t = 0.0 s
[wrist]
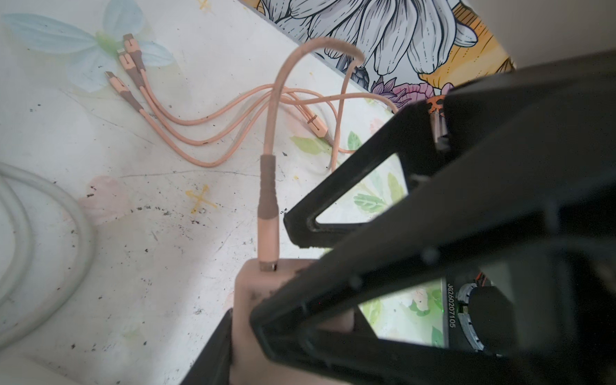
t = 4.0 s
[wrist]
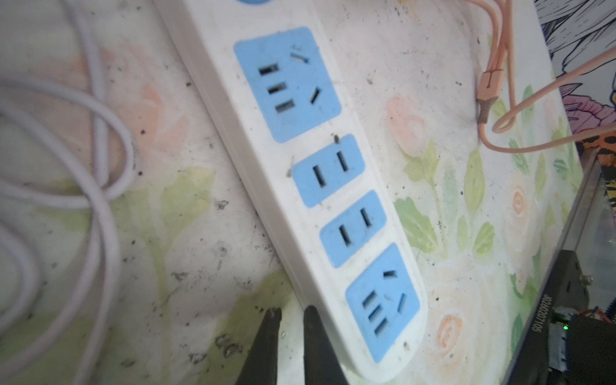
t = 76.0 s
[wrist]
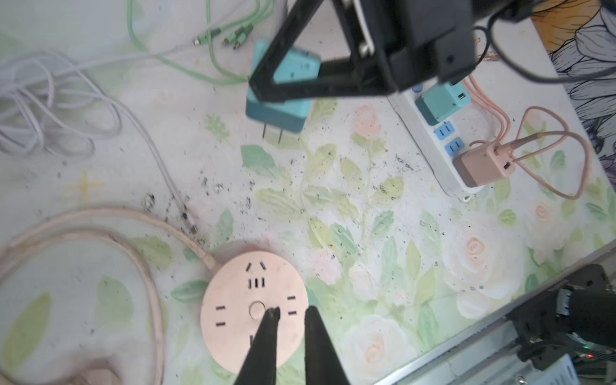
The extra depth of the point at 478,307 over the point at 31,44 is 102 millimetres.
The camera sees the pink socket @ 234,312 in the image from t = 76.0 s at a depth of 211 millimetres.
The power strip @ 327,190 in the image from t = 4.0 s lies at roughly 89 millimetres from the camera.
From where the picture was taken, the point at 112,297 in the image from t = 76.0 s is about 207 millimetres away.
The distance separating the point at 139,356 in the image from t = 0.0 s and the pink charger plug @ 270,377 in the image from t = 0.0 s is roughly 122 millimetres.
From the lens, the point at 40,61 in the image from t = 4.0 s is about 69 millimetres away.
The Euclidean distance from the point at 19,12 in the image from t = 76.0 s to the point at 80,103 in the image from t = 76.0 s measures 118 millimetres.
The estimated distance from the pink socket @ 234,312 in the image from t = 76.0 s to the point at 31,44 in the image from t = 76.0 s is 336 millimetres.
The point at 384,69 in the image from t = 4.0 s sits 155 millimetres from the camera.
